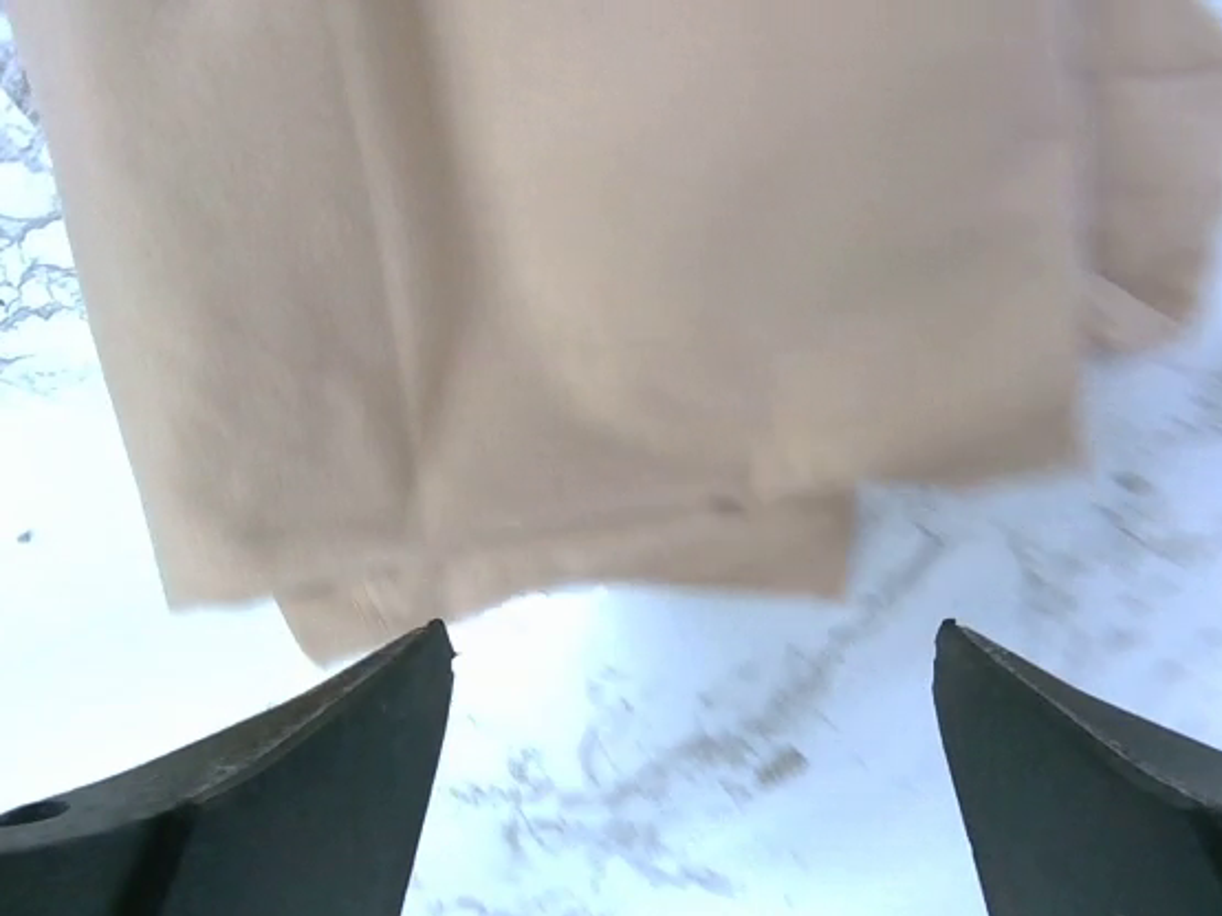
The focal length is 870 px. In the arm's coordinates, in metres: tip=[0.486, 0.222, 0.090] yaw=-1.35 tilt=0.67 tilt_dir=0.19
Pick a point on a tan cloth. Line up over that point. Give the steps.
Tan cloth: at (487, 302)
Going straight down, the gripper lands at: (687, 577)
Gap right in the picture: about -0.042 m
Gap up in the picture: about 0.062 m
Picture right, in the arm's axes = (cos(yaw), sin(yaw)) = (cos(-1.35), sin(-1.35)) = (0.219, -0.976)
Picture up, in the arm's axes = (-sin(yaw), cos(yaw)) = (0.976, 0.219)
Move = gap right * picture right + gap up * picture up = -0.042 * (0.219, -0.976) + 0.062 * (0.976, 0.219) = (0.051, 0.055) m
New position = tip + move = (0.486, 0.222) + (0.051, 0.055) = (0.537, 0.277) m
Distance to move = sqrt(0.051^2 + 0.055^2) = 0.075 m
Already lined up (within 0.02 m)? 0.075 >= 0.02, so no
